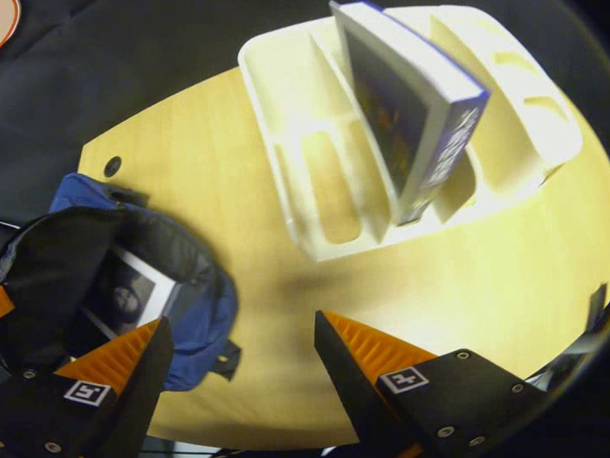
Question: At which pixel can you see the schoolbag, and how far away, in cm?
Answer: 202,317, 30.0 cm

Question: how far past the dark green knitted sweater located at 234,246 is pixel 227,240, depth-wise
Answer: I can't see the dark green knitted sweater here.

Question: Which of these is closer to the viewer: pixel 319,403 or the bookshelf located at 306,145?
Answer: Pixel 319,403, it seems.

